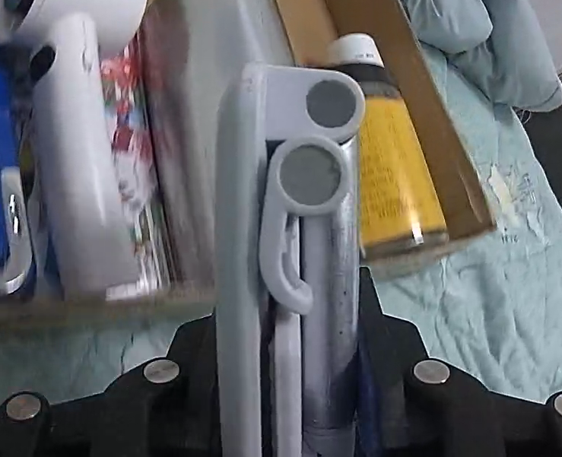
Input: Estimate how far from the lens the spot at (471, 147) is. Say it as you would aloud.
Output: Fifty-one centimetres
Input: Checking: how far is the spot at (245, 366) from my camera right now? Say it as you would aloud.
Output: Seven centimetres
Input: In three-dimensional space, how far apart are the spot at (245, 366) and the spot at (146, 127)? Say it as you would aloud.
Output: Eighteen centimetres
Input: Camera distance of the spot at (146, 127)? Say it as you would aloud.
Output: Twenty-two centimetres
Input: Estimate how far from the lens the spot at (401, 366) is. Say it as you would aloud.
Output: Nine centimetres
